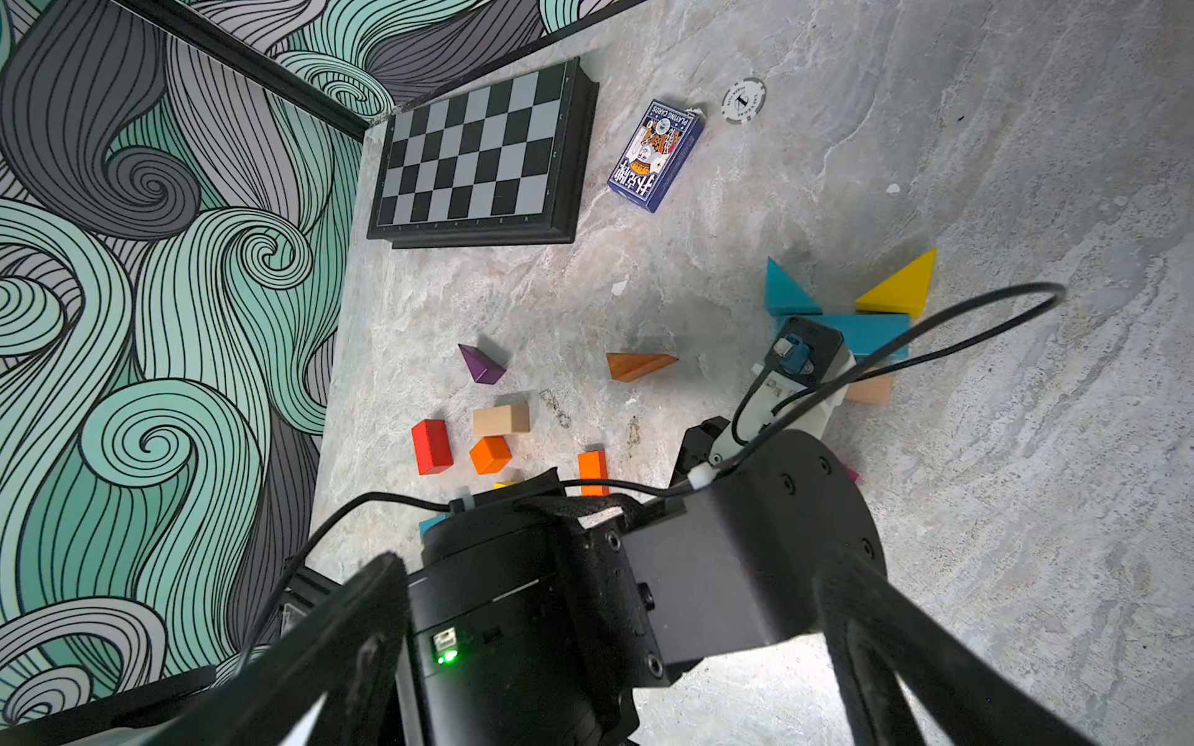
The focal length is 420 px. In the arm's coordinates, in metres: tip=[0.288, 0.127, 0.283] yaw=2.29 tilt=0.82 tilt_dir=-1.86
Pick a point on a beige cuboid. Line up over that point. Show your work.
Beige cuboid: pixel (872, 390)
Spot straight below the gripper: (784, 505)
Offset right in the image: about 0.067 m
Offset up in the image: about 0.081 m
Image right, in the arm's axes = (cos(yaw), sin(yaw)) = (cos(2.29), sin(2.29)) = (-0.659, 0.752)
Image up, in the arm's axes = (-sin(yaw), cos(yaw)) = (-0.752, -0.659)
Move = offset right * image right + offset up * image up = 0.067 * (-0.659, 0.752) + 0.081 * (-0.752, -0.659) = (-0.105, -0.003) m
Target = tip + move = (0.288, 0.127) + (-0.105, -0.003) = (0.183, 0.124) m
Length of the move = sqrt((-0.105)^2 + (-0.003)^2) = 0.105 m
Lined up before moving (within 0.02 m)? 0.105 >= 0.02, so no
